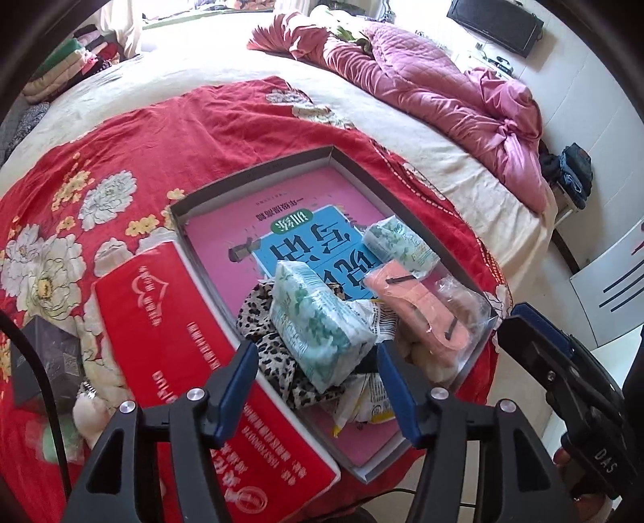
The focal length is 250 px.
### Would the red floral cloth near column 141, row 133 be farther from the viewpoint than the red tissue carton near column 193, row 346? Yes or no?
Yes

